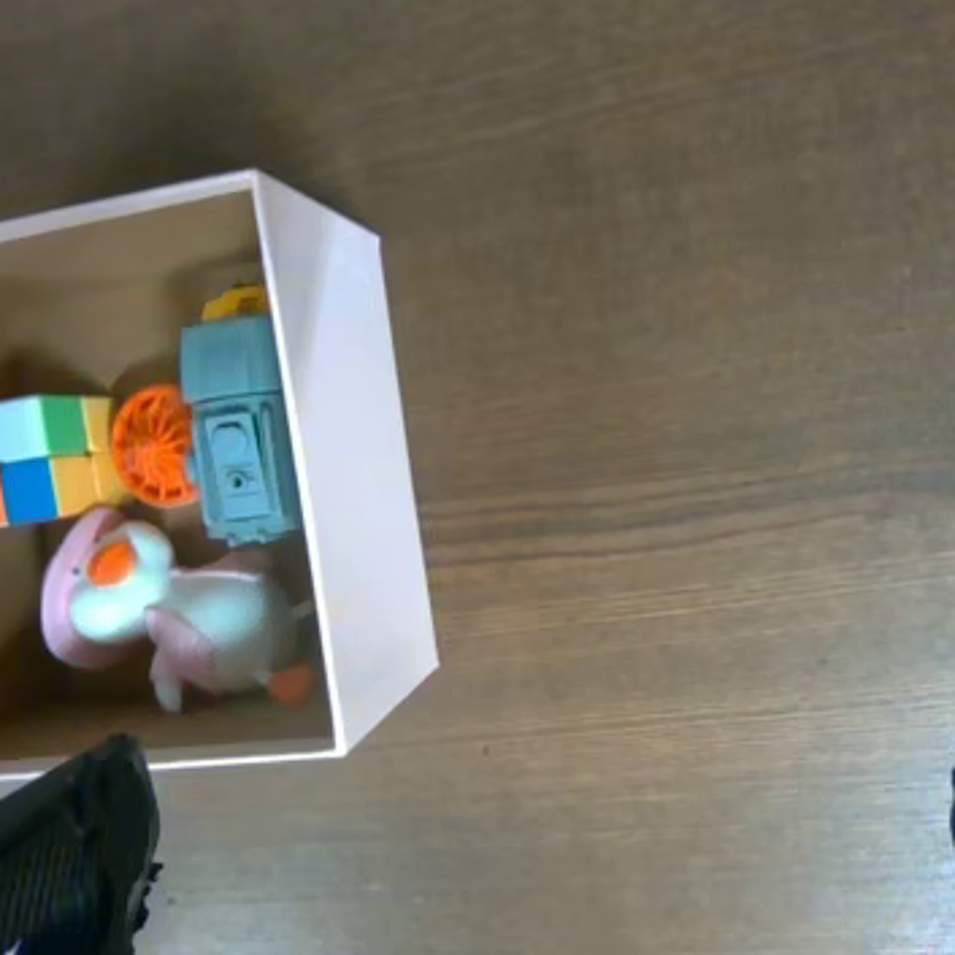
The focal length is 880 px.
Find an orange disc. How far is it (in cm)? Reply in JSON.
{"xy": [150, 426], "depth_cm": 36.5}
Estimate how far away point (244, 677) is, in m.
0.35
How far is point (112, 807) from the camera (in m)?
0.09
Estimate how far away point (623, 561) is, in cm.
36.0
